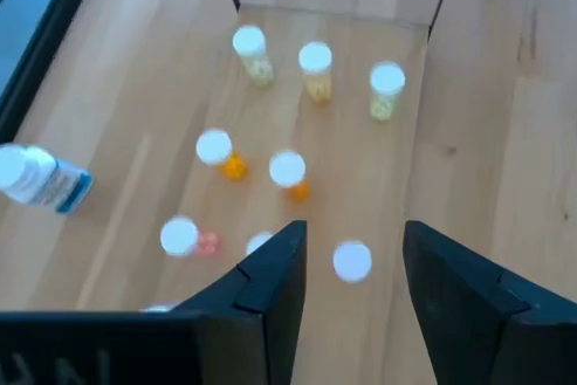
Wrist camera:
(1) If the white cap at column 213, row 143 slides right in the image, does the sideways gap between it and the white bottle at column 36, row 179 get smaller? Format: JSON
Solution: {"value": "no"}
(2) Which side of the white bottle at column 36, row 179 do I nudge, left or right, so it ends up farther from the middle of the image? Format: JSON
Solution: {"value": "right"}
